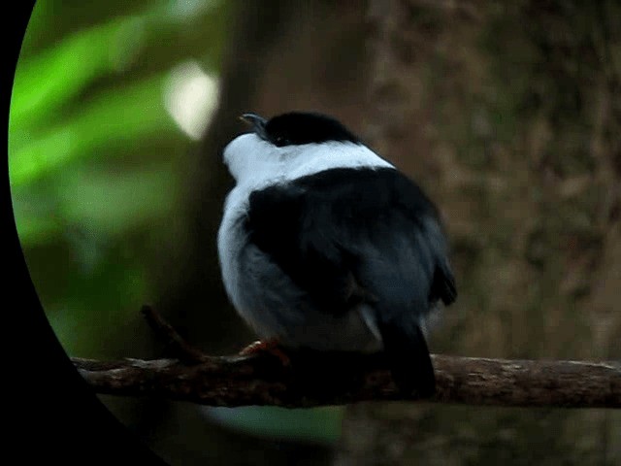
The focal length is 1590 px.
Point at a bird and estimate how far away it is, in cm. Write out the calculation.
Position in the image: (332, 245)
Edges: (241, 116), (435, 390)
Span in pixels = √((435 - 241)² + (390 - 116)²) = 336 px
Actual span ≈ 9.7 cm
Depth = focal length × actual span / span in pixels = 1590 × 9.7 / 336 = 45.9 cm
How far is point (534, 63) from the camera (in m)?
0.501
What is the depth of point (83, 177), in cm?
51.6
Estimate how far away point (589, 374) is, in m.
0.481
